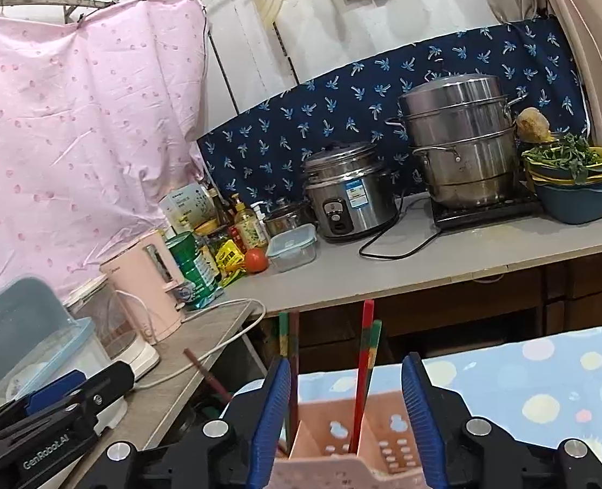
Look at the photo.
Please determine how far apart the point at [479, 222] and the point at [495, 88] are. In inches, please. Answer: 13 in or so.
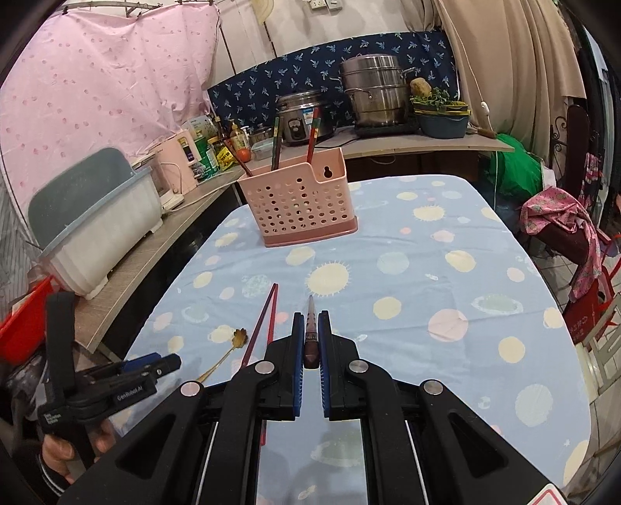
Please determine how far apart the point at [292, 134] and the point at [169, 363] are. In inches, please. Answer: 42 in or so.
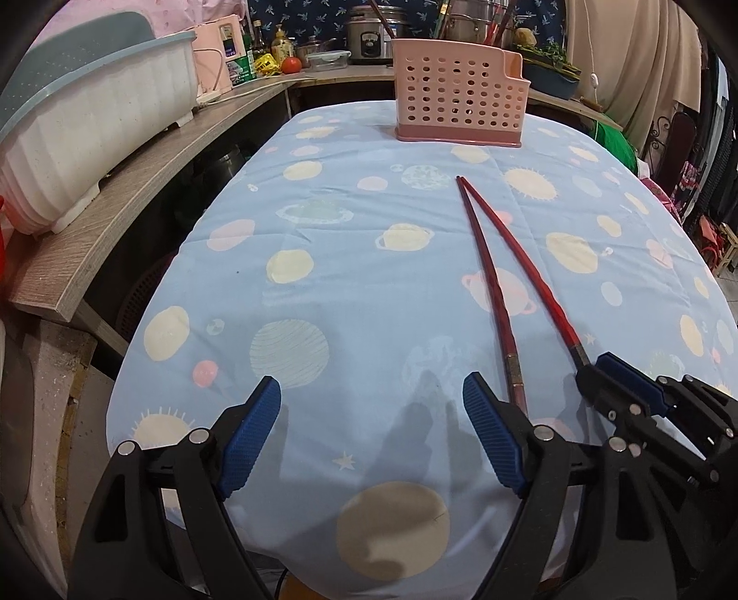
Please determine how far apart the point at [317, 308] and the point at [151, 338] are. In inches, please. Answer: 5 in or so.
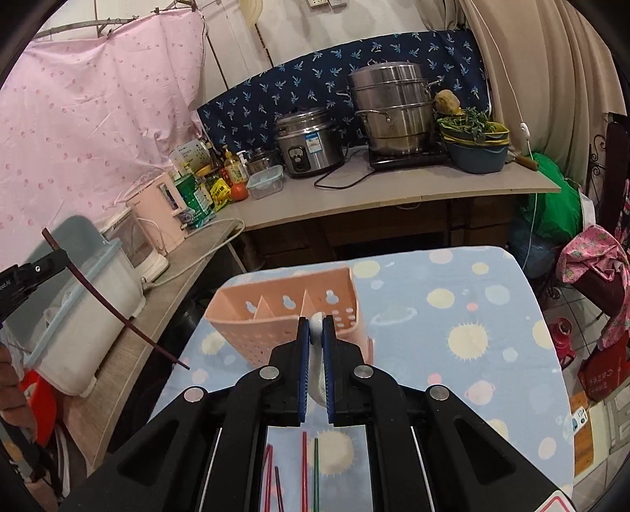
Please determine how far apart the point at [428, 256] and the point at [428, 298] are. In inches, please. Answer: 4 in or so.
